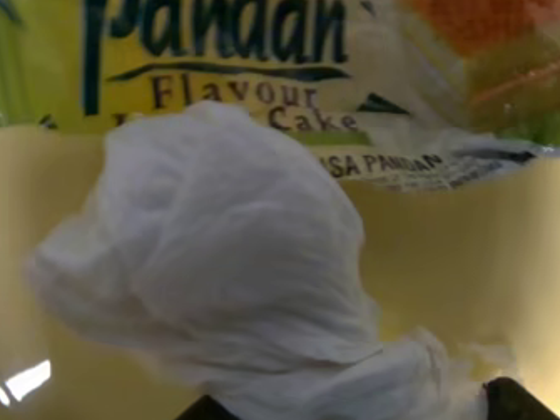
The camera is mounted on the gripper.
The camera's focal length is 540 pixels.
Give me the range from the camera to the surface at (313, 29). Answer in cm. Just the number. 8.3
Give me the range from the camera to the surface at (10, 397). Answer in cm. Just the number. 9.6
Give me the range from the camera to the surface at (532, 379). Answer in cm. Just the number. 11.2
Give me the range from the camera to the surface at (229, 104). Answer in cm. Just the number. 8.4
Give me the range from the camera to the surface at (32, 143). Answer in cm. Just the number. 9.0
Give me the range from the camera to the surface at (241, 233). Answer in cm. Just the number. 8.0
